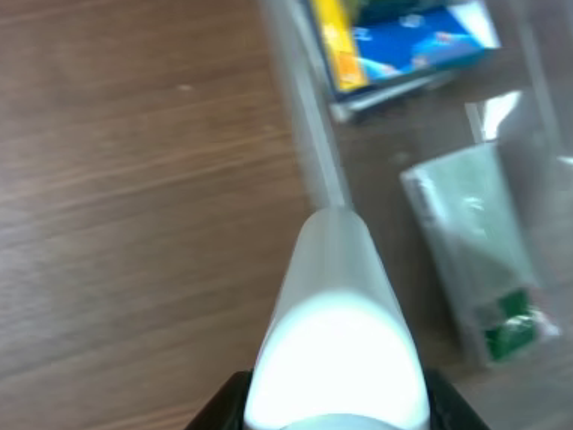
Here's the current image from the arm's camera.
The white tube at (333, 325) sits 8.2cm from the camera.
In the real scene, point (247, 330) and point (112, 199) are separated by 10.4cm, point to point.
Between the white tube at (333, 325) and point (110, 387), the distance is 22.8cm.
